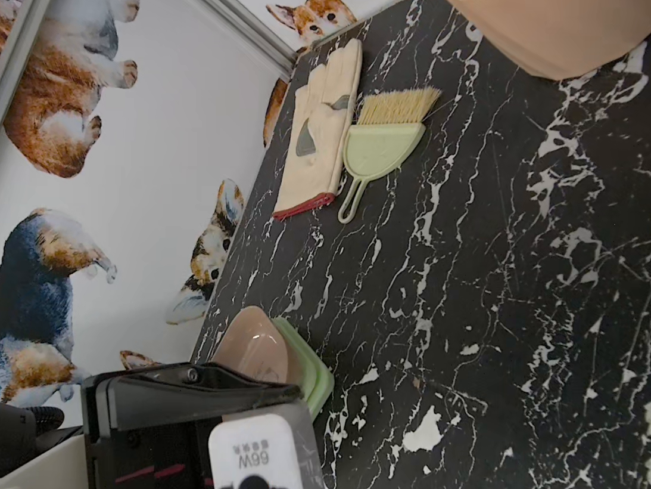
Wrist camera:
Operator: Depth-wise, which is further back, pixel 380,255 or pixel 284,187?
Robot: Pixel 284,187.
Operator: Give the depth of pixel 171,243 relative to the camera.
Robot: 0.730 metres.
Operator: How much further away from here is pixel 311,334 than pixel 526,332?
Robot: 0.164 metres.
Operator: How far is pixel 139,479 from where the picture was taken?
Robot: 0.151 metres.
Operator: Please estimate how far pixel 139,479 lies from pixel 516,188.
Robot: 0.346 metres.
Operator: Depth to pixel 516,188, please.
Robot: 0.369 metres.
